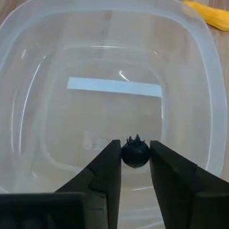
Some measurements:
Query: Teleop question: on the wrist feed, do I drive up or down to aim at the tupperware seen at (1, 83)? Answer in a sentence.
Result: In the wrist camera frame, the gripper points at the tupperware seen at (1, 83) by going up.
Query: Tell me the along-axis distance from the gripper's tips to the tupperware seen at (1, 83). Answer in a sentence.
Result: The tupperware seen at (1, 83) lies ahead of the gripper tips, along the gripper axis, by 9.9 centimeters.
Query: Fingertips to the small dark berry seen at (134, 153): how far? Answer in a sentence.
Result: Right now, the small dark berry seen at (134, 153) is 0.6 centimeters from the gripper tips.
